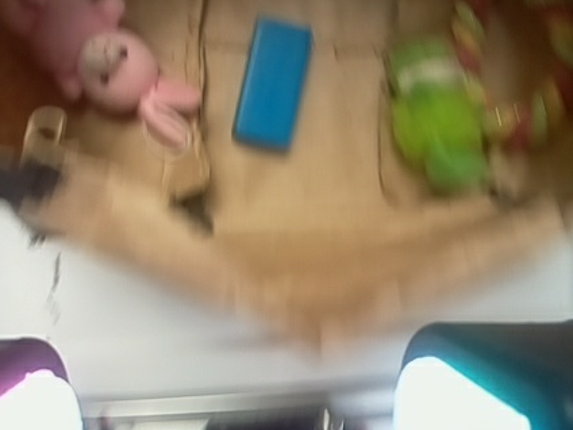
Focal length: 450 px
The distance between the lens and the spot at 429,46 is 22.9 cm.
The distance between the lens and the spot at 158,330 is 24.8 cm.
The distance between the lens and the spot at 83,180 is 11.7 cm.
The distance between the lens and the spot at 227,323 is 25.4 cm.
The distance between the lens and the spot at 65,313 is 24.0 cm.
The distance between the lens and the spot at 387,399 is 27.0 cm.
